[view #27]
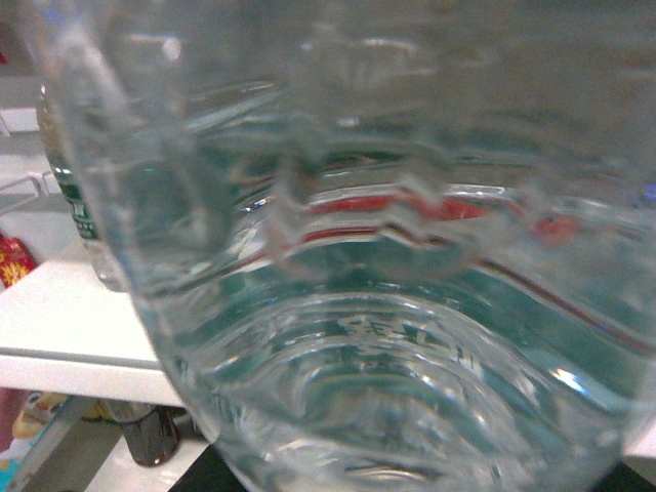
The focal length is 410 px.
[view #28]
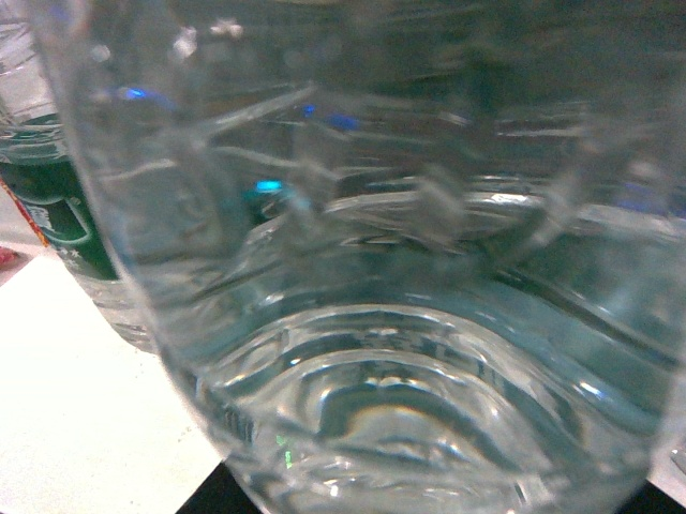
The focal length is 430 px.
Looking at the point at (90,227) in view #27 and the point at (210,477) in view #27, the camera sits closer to the point at (210,477) in view #27.
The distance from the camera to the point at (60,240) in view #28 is 163mm.
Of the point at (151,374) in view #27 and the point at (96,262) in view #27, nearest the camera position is the point at (151,374) in view #27.
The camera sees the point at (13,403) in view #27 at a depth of 557mm.
